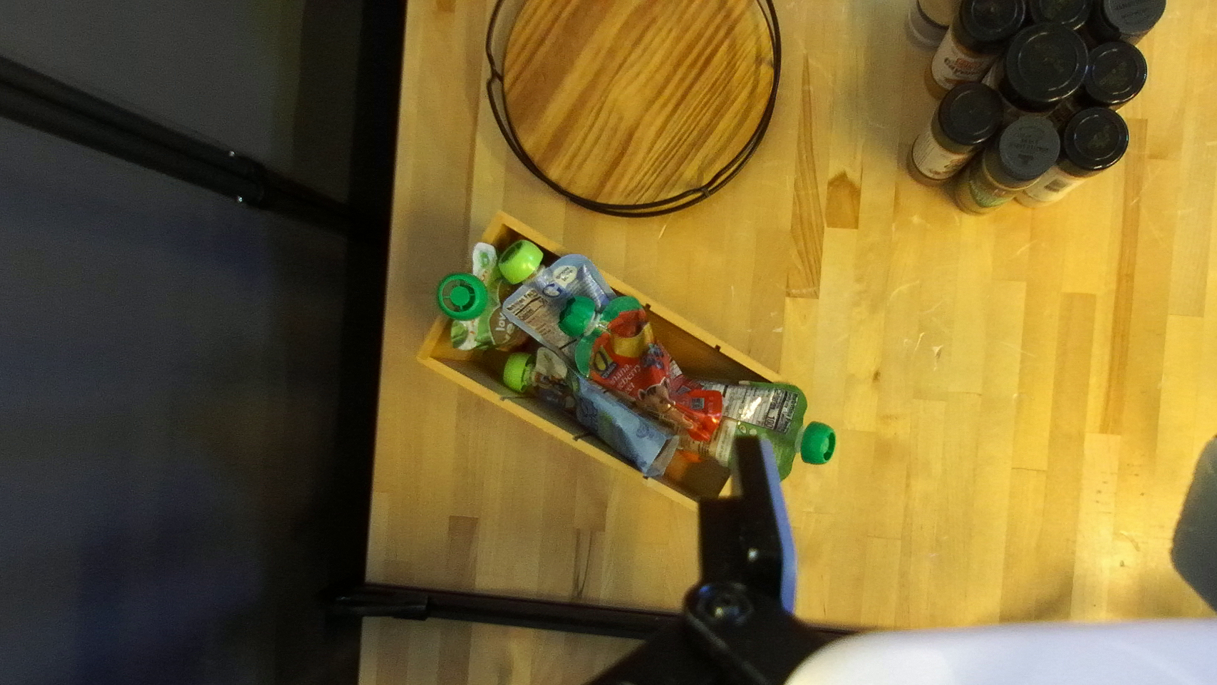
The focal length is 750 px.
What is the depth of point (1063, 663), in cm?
7.6
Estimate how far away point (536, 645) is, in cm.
67.0
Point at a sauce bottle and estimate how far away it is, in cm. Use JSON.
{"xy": [969, 116], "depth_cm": 52.1}
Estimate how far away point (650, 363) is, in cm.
55.3
